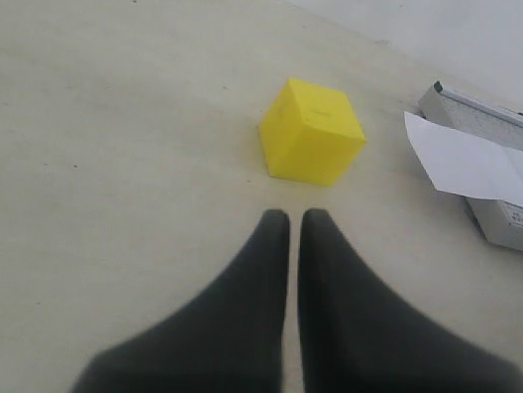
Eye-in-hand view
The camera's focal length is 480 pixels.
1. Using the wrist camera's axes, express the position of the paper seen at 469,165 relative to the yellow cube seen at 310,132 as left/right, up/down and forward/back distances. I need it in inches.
Right: 6.7 inches, down: 1.3 inches and forward: 5.5 inches.
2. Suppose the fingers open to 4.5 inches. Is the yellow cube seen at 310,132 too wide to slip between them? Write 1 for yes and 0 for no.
0
